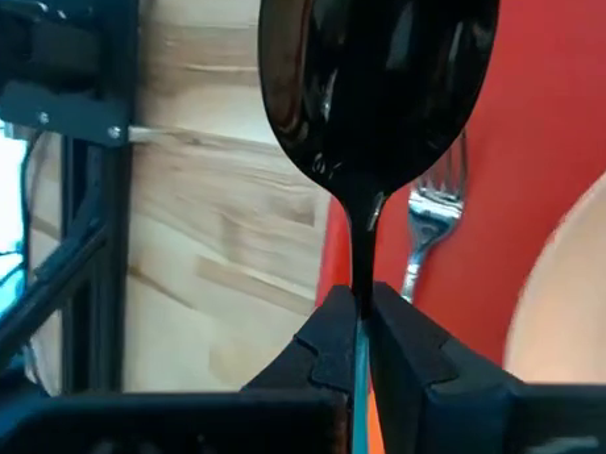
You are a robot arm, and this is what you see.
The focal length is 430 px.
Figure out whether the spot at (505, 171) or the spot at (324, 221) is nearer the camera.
That's the spot at (505, 171).
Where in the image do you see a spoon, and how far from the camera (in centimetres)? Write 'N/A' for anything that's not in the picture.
(377, 88), 9.0 cm
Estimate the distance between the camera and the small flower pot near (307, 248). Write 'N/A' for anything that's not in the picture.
N/A
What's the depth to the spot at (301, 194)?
It's about 25.9 cm away.
